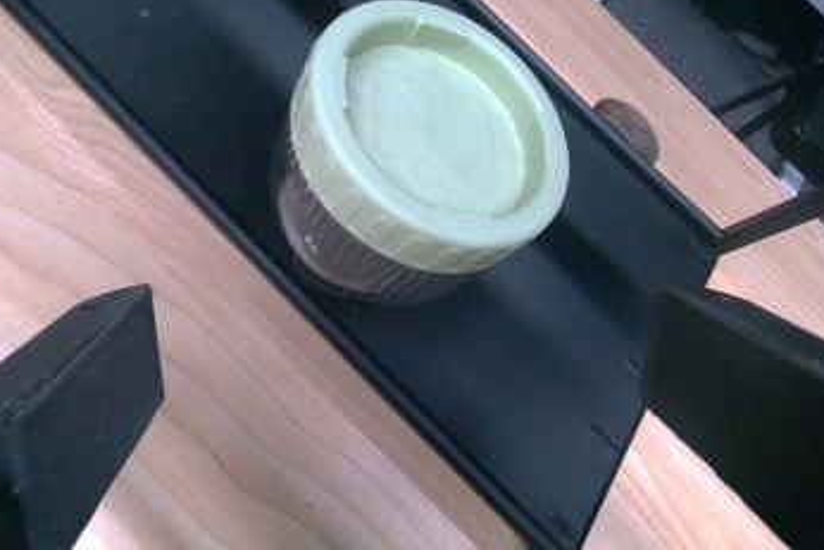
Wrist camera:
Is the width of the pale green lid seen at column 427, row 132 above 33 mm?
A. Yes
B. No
A.
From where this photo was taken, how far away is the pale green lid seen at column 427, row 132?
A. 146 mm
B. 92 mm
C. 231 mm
A.
